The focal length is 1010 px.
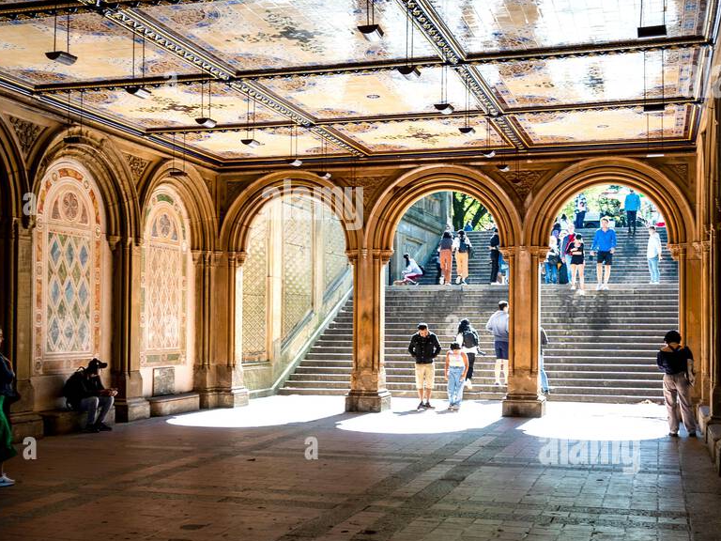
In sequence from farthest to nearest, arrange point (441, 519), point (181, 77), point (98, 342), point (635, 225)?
point (635, 225), point (98, 342), point (181, 77), point (441, 519)

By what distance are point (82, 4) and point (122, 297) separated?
735 cm

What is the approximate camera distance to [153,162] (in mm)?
17066

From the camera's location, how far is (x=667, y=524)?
26.7ft

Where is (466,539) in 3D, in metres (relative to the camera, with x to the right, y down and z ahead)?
(0.77, 1.98, 7.53)

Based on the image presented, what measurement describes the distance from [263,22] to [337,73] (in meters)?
2.21

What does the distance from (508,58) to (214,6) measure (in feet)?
11.9

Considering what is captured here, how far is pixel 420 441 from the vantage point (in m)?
13.4

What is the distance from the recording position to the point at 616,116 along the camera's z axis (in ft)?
49.0

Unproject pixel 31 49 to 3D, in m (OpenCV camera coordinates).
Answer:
(-3.77, -2.53, 11.36)

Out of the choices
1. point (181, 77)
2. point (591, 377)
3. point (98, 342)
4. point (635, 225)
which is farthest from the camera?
point (635, 225)

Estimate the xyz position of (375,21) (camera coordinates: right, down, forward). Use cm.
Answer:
(14, -250, 1009)

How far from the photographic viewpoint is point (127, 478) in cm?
1028

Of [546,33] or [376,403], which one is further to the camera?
[376,403]

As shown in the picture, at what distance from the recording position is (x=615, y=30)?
10.5 m

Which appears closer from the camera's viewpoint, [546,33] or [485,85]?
[546,33]

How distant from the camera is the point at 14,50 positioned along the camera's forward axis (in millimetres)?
11390

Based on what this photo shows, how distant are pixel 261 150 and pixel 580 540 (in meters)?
12.0

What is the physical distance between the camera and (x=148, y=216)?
17.2m

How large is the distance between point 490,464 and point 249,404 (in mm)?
8512

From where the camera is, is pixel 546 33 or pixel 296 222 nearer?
pixel 546 33

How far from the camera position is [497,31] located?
34.8 ft

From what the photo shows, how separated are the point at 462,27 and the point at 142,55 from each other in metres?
3.74
